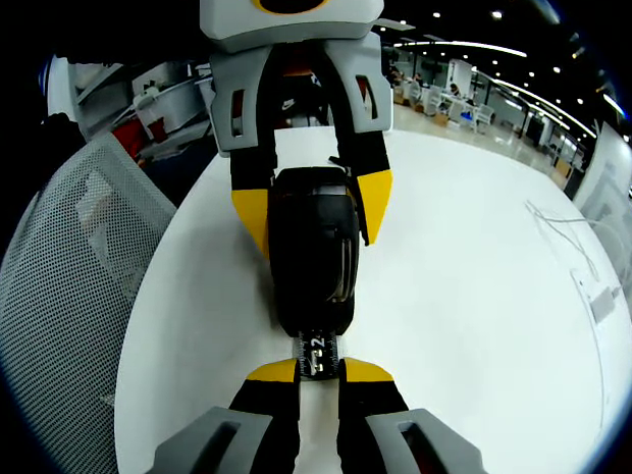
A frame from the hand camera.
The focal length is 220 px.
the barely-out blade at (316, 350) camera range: 4 inches
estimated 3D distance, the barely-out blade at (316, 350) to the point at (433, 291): 4 inches
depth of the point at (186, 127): 34 inches
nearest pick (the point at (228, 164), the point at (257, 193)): The point at (257, 193)
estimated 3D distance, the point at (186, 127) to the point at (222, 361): 46 inches
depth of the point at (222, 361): 5 inches
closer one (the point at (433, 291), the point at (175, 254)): The point at (433, 291)
